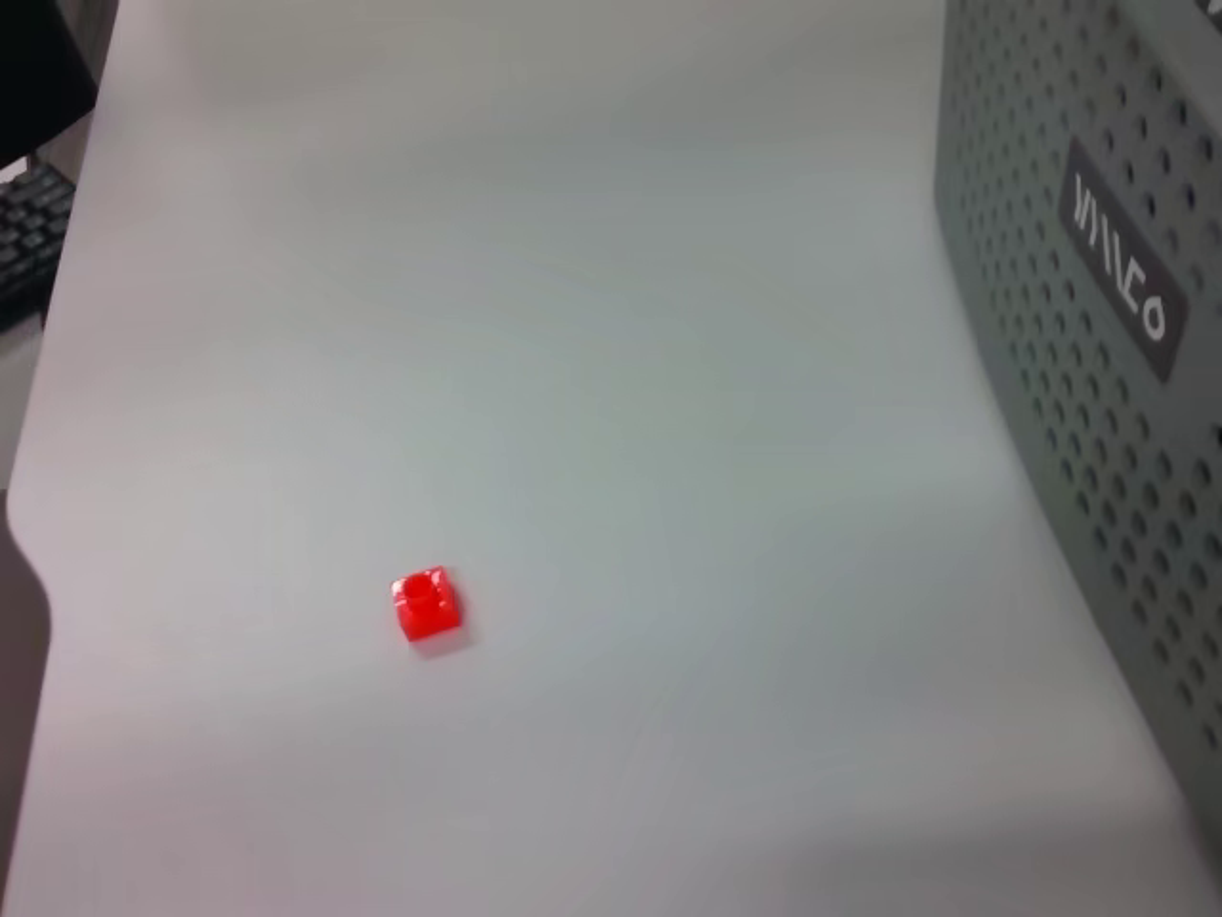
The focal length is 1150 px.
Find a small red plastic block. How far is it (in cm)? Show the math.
Location: (426, 602)
Opposite edges: (415, 573), (435, 633)
Apparent span = √((435 − 415)² + (633 − 573)²) = 63 px
Real span ≈ 1.8 cm
Depth = focal length × real span ÷ apparent span = 1150 × 1.8 ÷ 63 = 32.9 cm
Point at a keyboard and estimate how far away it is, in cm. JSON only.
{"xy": [35, 201], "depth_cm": 76.6}
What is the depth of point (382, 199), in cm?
44.8
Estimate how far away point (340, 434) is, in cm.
37.5
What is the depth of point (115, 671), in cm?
33.0
